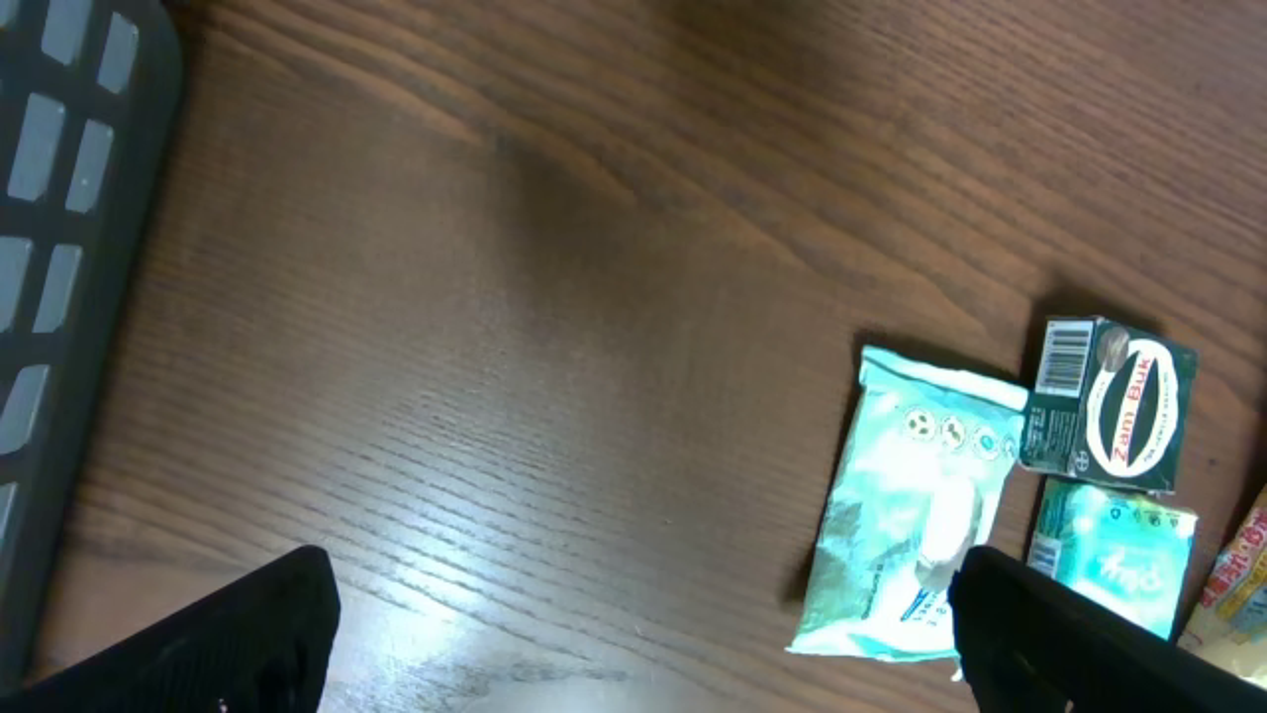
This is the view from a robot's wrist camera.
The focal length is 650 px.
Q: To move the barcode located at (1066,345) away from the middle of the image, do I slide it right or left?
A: Right.
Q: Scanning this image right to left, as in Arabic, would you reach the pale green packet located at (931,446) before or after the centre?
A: Before.
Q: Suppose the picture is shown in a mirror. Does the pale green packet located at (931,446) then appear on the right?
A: No.
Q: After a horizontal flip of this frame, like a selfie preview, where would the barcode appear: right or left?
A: Left.
